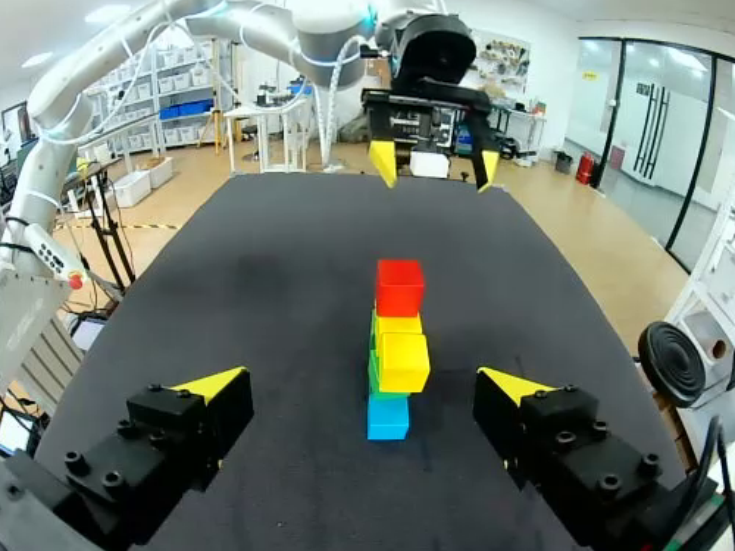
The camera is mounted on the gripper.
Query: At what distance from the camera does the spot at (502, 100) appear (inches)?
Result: 146 inches
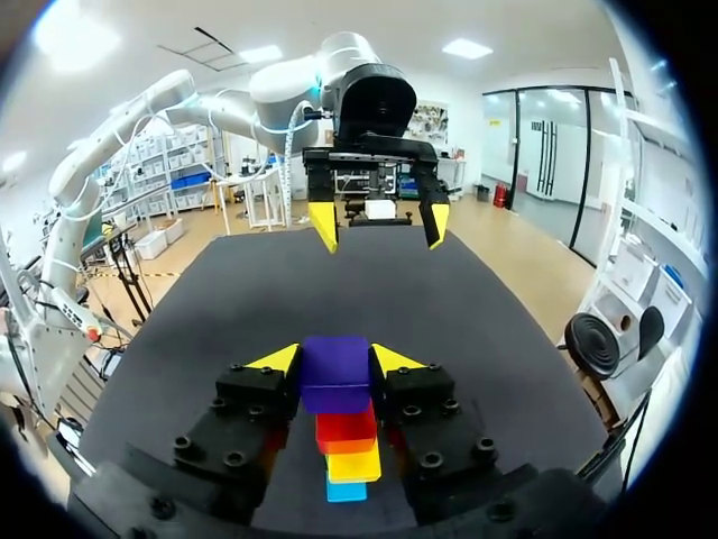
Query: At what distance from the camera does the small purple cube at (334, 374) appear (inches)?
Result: 3 inches
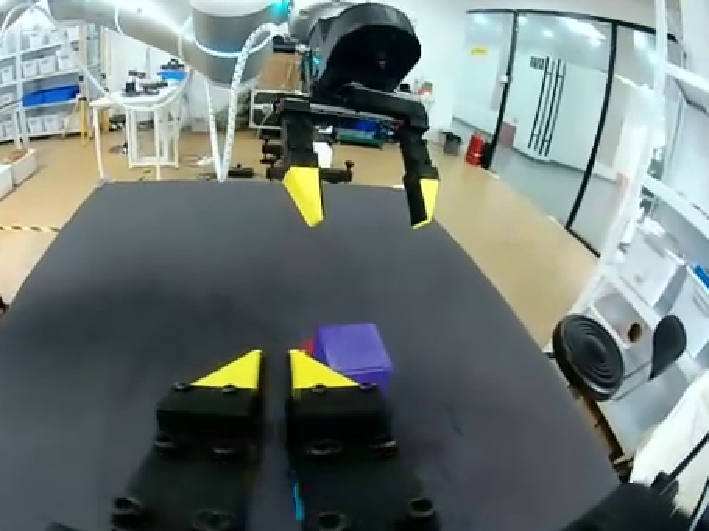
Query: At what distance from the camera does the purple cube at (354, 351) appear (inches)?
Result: 6 inches
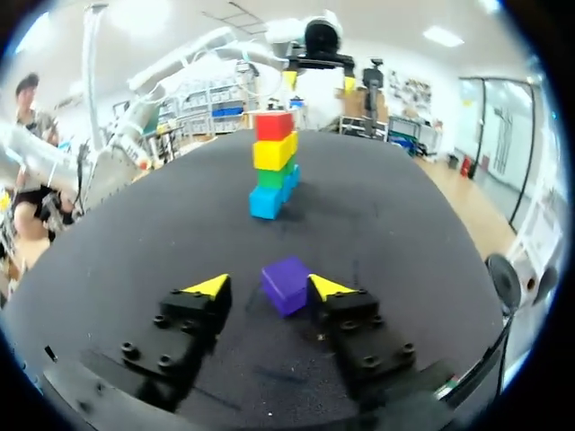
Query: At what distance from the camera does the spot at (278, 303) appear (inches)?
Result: 5 inches
